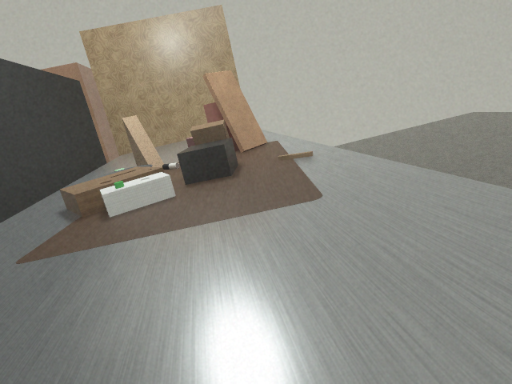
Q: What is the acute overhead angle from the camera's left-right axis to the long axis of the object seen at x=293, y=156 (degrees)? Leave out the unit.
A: 23
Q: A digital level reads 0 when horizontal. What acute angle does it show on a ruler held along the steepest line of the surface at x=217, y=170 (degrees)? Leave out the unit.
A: 90
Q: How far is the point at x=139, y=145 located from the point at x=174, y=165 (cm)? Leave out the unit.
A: 14.7
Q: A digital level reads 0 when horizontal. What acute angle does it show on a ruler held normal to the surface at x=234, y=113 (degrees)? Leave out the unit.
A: 20
